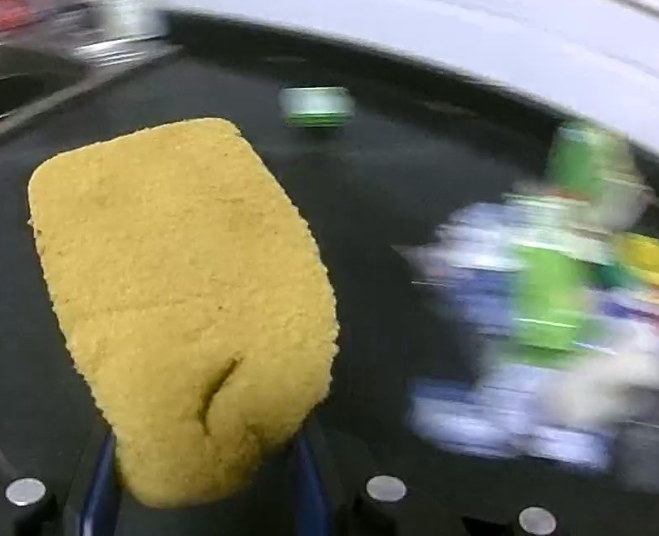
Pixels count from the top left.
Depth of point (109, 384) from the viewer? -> 3.5in
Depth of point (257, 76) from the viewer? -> 22.8in
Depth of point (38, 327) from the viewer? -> 11.5in
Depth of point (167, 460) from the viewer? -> 3.4in
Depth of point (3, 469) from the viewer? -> 8.6in
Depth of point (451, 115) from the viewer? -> 20.4in
